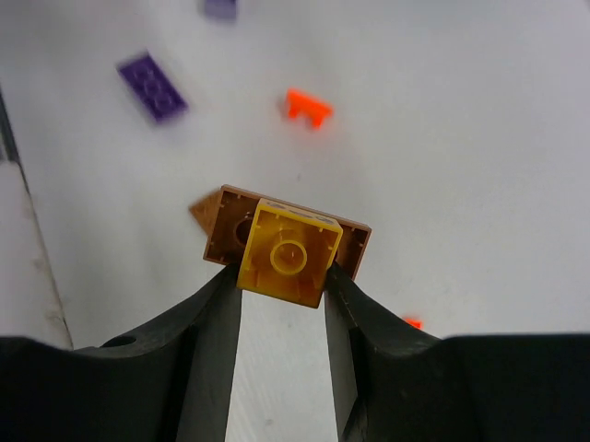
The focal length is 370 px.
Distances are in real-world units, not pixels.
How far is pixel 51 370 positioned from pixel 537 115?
0.508 metres

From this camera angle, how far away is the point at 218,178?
0.324m

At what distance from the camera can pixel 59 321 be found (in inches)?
10.67

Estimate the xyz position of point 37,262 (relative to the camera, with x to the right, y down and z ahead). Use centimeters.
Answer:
(-20.0, 3.0, 27.8)

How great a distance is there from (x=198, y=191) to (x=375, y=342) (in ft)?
0.895

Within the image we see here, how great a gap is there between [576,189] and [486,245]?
5.67 inches

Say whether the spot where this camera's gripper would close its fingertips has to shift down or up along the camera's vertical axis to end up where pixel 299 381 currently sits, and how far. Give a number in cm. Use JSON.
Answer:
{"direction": "down", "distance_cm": 11.0}

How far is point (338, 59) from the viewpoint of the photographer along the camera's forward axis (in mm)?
382

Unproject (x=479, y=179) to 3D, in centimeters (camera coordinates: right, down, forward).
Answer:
(19.2, -4.7, 37.9)

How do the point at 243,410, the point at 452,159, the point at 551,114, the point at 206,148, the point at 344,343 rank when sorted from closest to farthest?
the point at 344,343 → the point at 243,410 → the point at 206,148 → the point at 452,159 → the point at 551,114

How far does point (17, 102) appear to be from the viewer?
306 mm

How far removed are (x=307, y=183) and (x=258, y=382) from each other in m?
0.176

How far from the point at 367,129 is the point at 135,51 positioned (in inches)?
9.20

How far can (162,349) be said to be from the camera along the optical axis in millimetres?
65

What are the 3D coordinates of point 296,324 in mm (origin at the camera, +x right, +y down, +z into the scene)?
(0, 85, 306)

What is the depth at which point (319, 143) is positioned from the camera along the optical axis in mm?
353

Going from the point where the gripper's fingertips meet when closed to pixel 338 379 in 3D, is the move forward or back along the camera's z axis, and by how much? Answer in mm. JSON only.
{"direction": "back", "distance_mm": 52}

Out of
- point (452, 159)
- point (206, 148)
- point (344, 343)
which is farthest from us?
point (452, 159)

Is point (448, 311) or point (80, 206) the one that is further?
point (448, 311)

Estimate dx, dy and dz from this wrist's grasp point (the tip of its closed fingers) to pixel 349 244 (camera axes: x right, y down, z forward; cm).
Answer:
(2.7, -1.0, 0.4)

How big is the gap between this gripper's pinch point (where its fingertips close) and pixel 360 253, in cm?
3.3

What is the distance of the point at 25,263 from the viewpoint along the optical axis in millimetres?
276

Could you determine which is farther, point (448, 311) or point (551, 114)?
point (551, 114)

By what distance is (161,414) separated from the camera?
62 millimetres

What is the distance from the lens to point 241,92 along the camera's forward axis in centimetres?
35.0

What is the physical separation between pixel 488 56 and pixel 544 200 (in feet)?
0.593

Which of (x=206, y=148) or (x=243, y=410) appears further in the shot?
(x=206, y=148)
